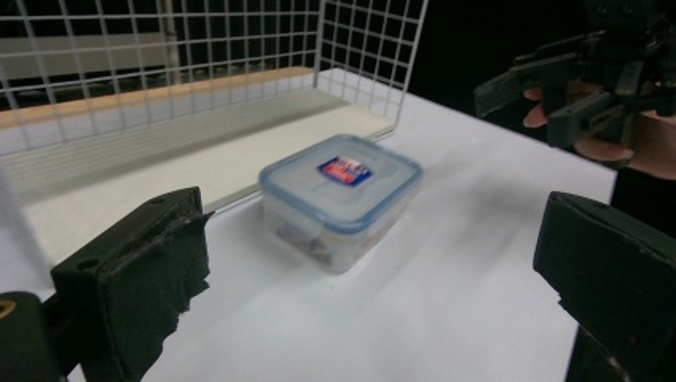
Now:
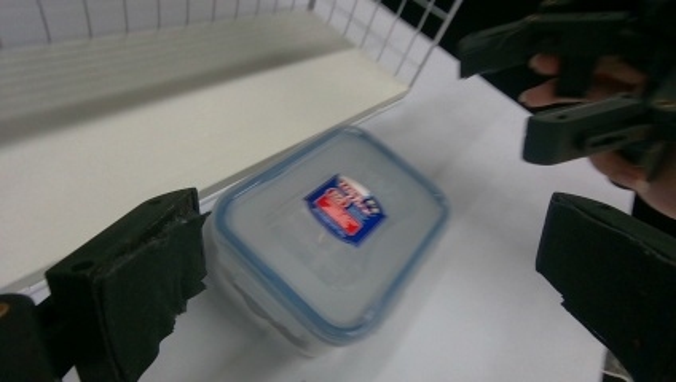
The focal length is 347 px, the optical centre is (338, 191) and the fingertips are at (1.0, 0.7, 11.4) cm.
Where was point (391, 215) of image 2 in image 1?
[377, 173]
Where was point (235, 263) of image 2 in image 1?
[276, 200]
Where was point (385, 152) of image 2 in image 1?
[370, 145]
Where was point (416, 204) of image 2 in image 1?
[397, 168]
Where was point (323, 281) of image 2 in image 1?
[333, 202]
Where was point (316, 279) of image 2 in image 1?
[329, 201]
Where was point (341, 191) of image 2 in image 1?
[341, 163]
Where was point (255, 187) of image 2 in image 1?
[284, 165]
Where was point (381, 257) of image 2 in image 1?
[371, 192]
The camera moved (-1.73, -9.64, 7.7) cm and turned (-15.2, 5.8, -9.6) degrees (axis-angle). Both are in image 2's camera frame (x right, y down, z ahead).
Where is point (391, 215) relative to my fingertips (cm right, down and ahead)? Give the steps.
In image 1: (377, 173)
Lens distortion: small
Without the rotation = (377, 173) rotated by (15.2, -5.8, 9.6) degrees = (353, 82)
Parallax in y = 82 - 215 = -133 px
Pixels from centre = 82 - 191 = -109 px
Depth = (focal length × move down - pixels from centre × move ahead) / parallax = (347 × (-9.64) - (-109) × 7.7) / (-133) = (-3345.08 - (-839.3)) / (-133) = -2505.78 / (-133) = 18.8 cm
Right of the camera = (x - centre x) × depth / focal length = (391 - 338) × 18.8 / 347 = 2.9 cm
Down from the camera = (y - centre y) × depth / focal length = (215 - 191) × 18.8 / 347 = 1.3 cm
From the fingertips = (right, down, depth) - fingertips = (2.9, 1.3, 18.8) - (1.0, 0.7, 11.4) = (1.9, 0.6, 7.4) cm
Would closing now pinch that exact spot? no
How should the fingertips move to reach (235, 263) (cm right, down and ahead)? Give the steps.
In image 1: (276, 200)
Lens distortion: small
Without the rotation = (276, 200) rotated by (15.2, -5.8, 9.6) degrees = (244, 91)
Parallax in y = 91 - 263 = -172 px
Pixels from centre = 91 - 191 = -100 px
Depth = (focal length × move down - pixels from centre × move ahead) / parallax = (347 × (-9.64) - (-100) × 7.7) / (-172) = (-3345.08 - (-770)) / (-172) = -2575.08 / (-172) = 15.0 cm
Right of the camera = (x - centre x) × depth / focal length = (235 - 338) × 15.0 / 347 = -4.5 cm
Down from the camera = (y - centre y) × depth / focal length = (263 - 191) × 15.0 / 347 = 3.1 cm
From the fingertips = (right, down, depth) - fingertips = (-4.5, 3.1, 15.0) - (1.0, 0.7, 11.4) = (-5.5, 2.4, 3.6) cm
Would closing now pinch that exact spot? no
